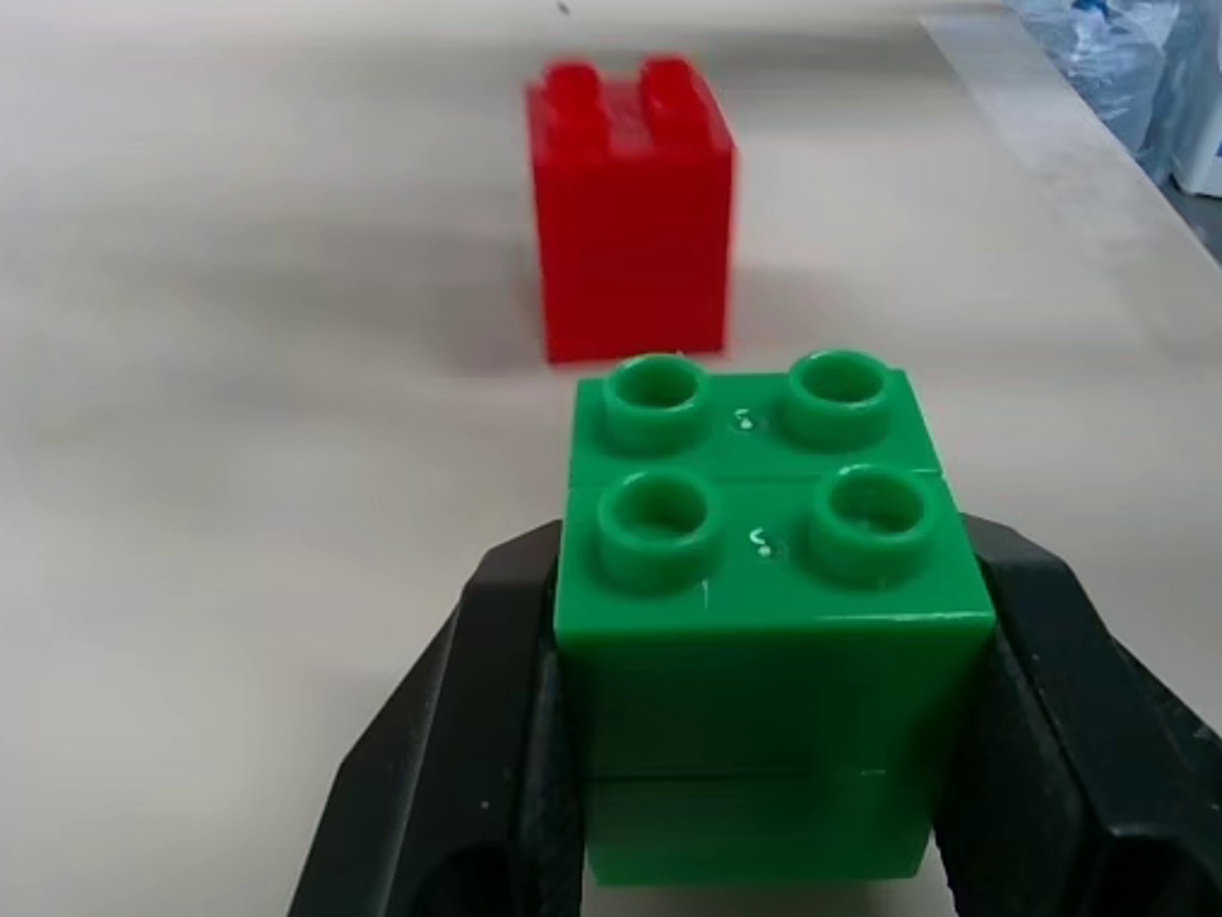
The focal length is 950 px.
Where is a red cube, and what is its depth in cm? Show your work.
Location: (631, 155)
Edges: (538, 213), (730, 200)
Span in pixels = sqrt((730 - 538)**2 + (213 - 200)**2) = 192 px
Physical span ~ 3.0 cm
Distance from the camera = focal length * physical span / span in pixels = 950 * 3.0 / 192 = 14.8 cm
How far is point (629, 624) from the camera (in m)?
0.070
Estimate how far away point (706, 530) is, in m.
0.072
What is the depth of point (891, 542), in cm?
7.0
